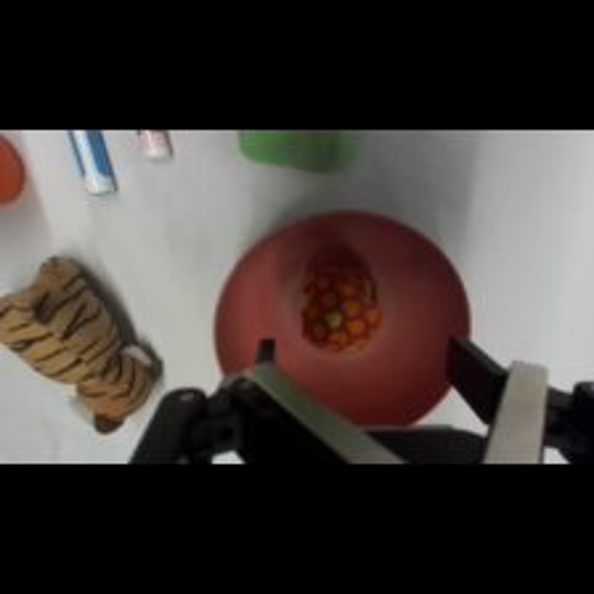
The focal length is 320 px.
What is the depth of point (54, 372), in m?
0.227
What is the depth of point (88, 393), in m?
0.242
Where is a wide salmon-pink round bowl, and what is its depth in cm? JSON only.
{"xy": [399, 377], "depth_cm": 25.9}
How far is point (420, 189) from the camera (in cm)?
24.1
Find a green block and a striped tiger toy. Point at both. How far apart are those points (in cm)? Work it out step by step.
Green block: pixel (324, 152), depth ~ 21.3 cm
Striped tiger toy: pixel (57, 327), depth ~ 21.5 cm
Offset across the image ~ 21.4 cm
Depth offset = 21.5 - 21.3 = 0.2 cm
Distance = sqrt(offset across the image**2 + depth offset**2) = sqrt(21.4**2 + 0.2**2) = 21.4 cm
